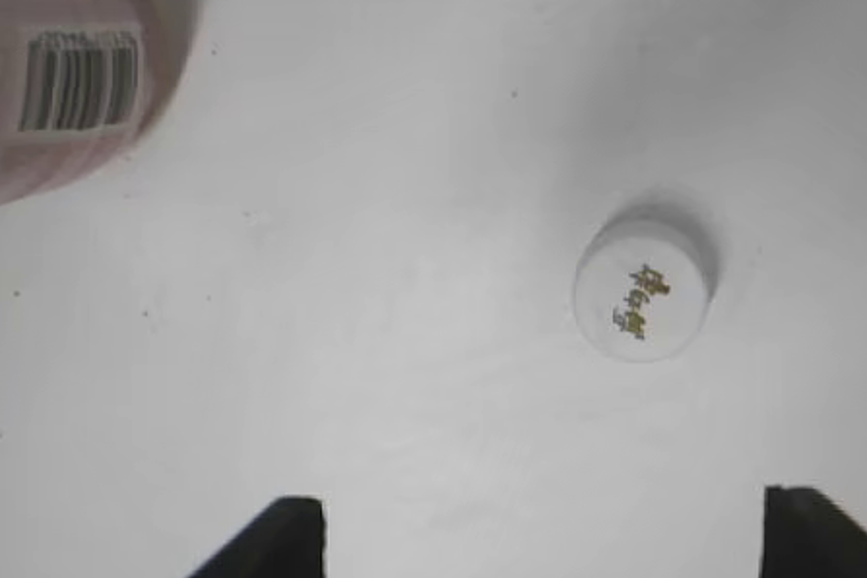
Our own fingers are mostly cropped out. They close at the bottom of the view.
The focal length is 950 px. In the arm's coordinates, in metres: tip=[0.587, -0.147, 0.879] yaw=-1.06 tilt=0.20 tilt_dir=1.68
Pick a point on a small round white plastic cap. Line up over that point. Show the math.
Small round white plastic cap: pixel (641, 286)
Spot straight below the gripper: (609, 355)
Gap right in the picture ≈ 0.006 m
Gap up in the picture ≈ 0.017 m
Picture right, in the arm's axes = (cos(yaw), sin(yaw)) = (cos(-1.06), sin(-1.06)) = (0.489, -0.872)
Picture up, in the arm's axes = (-sin(yaw), cos(yaw)) = (0.872, 0.489)
Move = gap right × picture right + gap up × picture up = 0.006 × (0.489, -0.872) + 0.017 × (0.872, 0.489) = (0.018, 0.003) m
Target = tip + move = (0.587, -0.147) + (0.018, 0.003) = (0.605, -0.144) m
Length of the move = √(0.018² + 0.003²) = 0.018 m
Lined up before the move (within 0.02 m)? 0.018 < 0.02, so yes
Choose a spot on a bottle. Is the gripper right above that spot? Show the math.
Bottle: pixel (47, 57)
Spot straight below the gripper: (609, 355)
Gap right in the picture ≈ -0.090 m
Gap up in the picture ≈ 0.058 m
Picture right, in the arm's axes = (cos(yaw), sin(yaw)) = (cos(-1.06), sin(-1.06)) = (0.489, -0.872)
Picture up, in the arm's axes = (-sin(yaw), cos(yaw)) = (0.872, 0.489)
Move = gap right × picture right + gap up × picture up = -0.090 × (0.489, -0.872) + 0.058 × (0.872, 0.489) = (0.007, 0.107) m
Target = tip + move = (0.587, -0.147) + (0.007, 0.107) = (0.594, -0.040) m
Length of the move = √(0.007² + 0.107²) = 0.107 m
Lined up (within 0.02 m)? 0.107 ≥ 0.02, so no
